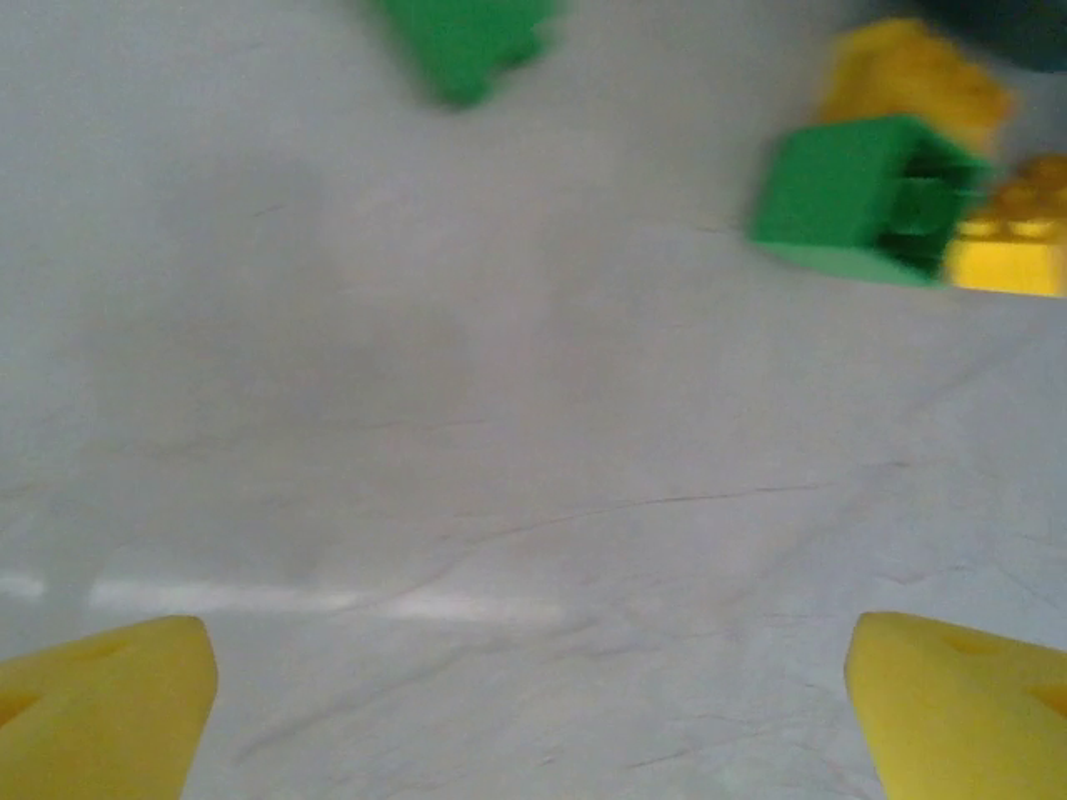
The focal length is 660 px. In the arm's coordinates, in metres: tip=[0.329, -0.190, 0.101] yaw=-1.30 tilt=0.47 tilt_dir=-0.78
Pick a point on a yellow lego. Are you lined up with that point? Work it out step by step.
Yellow lego: pixel (894, 67)
Where the gripper would land: (398, 475)
Offset right in the picture ~ 0.127 m
Offset up in the picture ~ 0.100 m
Picture right, in the arm's axes = (cos(yaw), sin(yaw)) = (cos(-1.30), sin(-1.30)) = (0.267, -0.964)
Picture up, in the arm's axes = (-sin(yaw), cos(yaw)) = (0.964, 0.267)
Move = offset right * picture right + offset up * picture up = 0.127 * (0.267, -0.964) + 0.100 * (0.964, 0.267) = (0.130, -0.096) m
Target = tip + move = (0.329, -0.190) + (0.130, -0.096) = (0.459, -0.286) m
Distance to move = sqrt(0.130**2 + (-0.096)**2) = 0.162 m
Lined up (within 0.02 m)? 0.162 >= 0.02, so no
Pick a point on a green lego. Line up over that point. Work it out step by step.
Green lego: pixel (864, 200)
Where the gripper would land: (398, 475)
Offset right in the picture ~ 0.103 m
Offset up in the picture ~ 0.065 m
Picture right, in the arm's axes = (cos(yaw), sin(yaw)) = (cos(-1.30), sin(-1.30)) = (0.267, -0.964)
Picture up, in the arm's axes = (-sin(yaw), cos(yaw)) = (0.964, 0.267)
Move = offset right * picture right + offset up * picture up = 0.103 * (0.267, -0.964) + 0.065 * (0.964, 0.267) = (0.090, -0.082) m
Target = tip + move = (0.329, -0.190) + (0.090, -0.082) = (0.419, -0.272) m
Distance to move = sqrt(0.090**2 + (-0.082)**2) = 0.122 m
Lined up before moving (within 0.02 m)? 0.122 >= 0.02, so no
